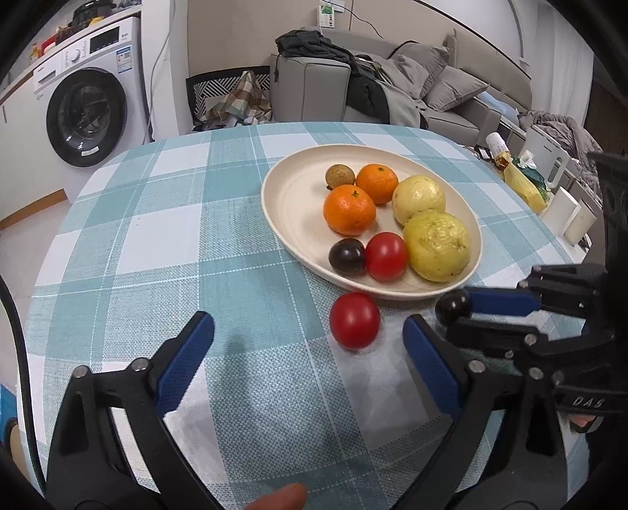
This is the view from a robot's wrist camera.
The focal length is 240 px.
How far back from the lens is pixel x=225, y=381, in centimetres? Depth: 11.1cm.
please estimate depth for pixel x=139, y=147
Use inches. 12.0in or so.
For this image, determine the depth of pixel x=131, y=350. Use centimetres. Approximately 11.2cm.
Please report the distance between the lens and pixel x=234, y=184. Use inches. It's about 9.2in away.
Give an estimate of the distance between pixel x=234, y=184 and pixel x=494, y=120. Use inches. ~63.4in
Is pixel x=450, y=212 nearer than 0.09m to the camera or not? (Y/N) N
